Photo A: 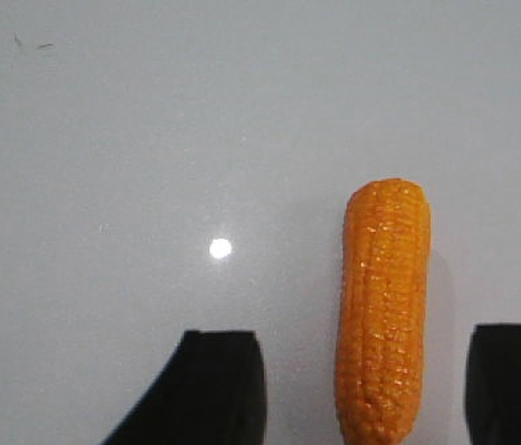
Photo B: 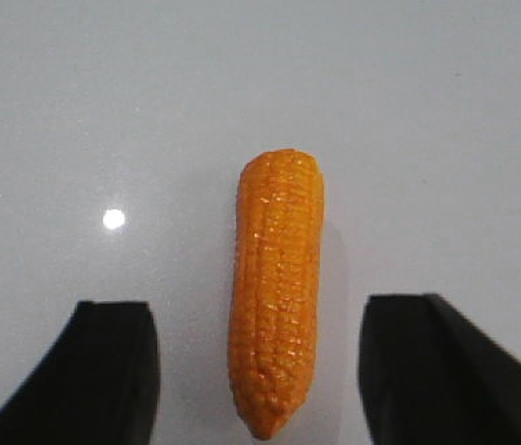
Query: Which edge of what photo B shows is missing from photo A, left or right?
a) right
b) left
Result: a
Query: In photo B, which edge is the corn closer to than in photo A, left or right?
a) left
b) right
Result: a
